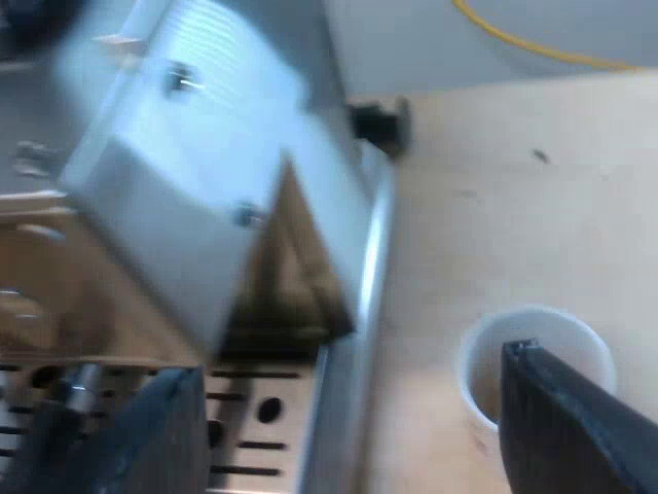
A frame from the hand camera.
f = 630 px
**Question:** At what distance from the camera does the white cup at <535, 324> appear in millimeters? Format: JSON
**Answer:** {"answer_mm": 377}

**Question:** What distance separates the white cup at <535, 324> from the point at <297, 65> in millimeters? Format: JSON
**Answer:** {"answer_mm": 203}

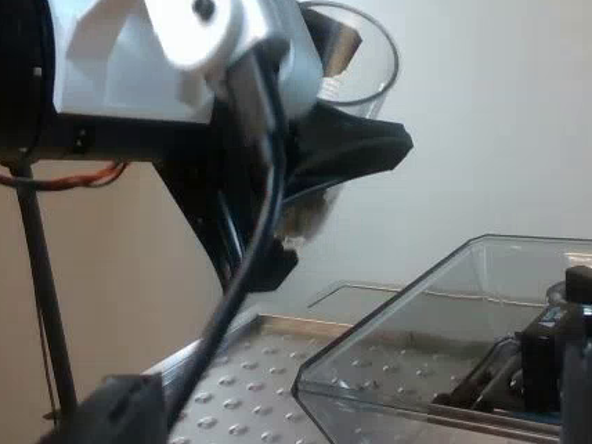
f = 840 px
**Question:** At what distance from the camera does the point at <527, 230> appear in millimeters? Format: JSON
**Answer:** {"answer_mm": 1142}

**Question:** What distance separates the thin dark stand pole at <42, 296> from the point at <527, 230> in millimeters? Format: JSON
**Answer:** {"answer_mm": 671}

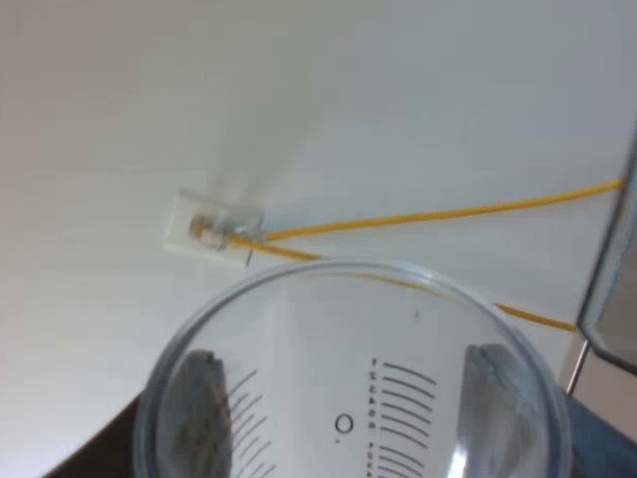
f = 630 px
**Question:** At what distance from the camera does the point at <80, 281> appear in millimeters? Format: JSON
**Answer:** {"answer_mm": 875}

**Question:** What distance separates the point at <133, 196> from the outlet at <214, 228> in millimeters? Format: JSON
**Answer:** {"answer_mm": 117}

